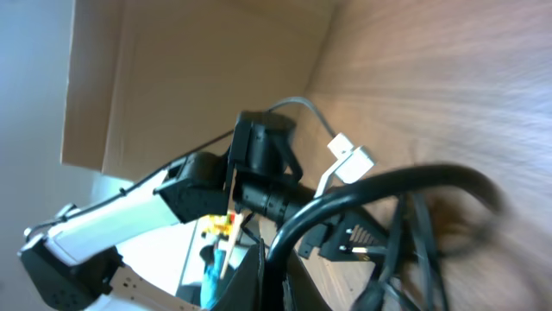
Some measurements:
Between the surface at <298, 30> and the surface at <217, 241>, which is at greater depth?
The surface at <217, 241>

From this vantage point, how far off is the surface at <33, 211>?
2476 millimetres

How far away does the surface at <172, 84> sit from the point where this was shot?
863 millimetres

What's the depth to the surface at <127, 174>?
965 millimetres

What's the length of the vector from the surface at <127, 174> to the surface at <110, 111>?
220 millimetres

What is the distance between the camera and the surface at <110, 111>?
879 millimetres

